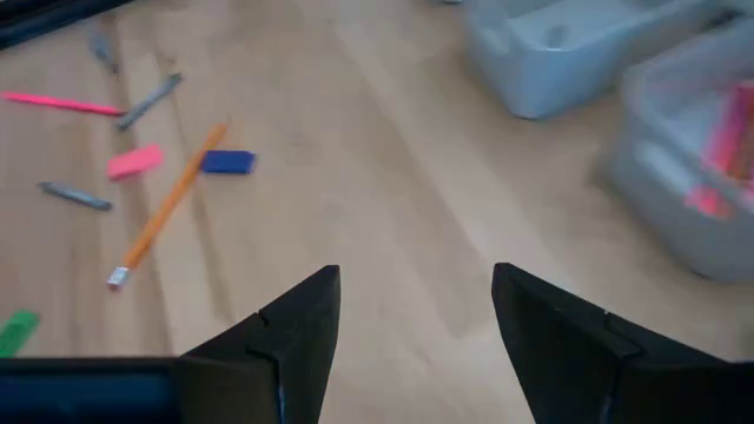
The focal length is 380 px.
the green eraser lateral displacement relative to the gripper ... 29.1 cm to the left.
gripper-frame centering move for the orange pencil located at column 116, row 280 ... 22.3 cm to the left, 10.2 cm down.
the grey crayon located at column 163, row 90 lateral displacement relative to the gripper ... 24.4 cm to the left.
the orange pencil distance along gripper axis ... 17.0 cm.
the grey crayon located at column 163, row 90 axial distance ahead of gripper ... 33.3 cm.
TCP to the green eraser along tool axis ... 14.9 cm.
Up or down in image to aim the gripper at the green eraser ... Down.
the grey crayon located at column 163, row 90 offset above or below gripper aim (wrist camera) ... 3.8 cm up.
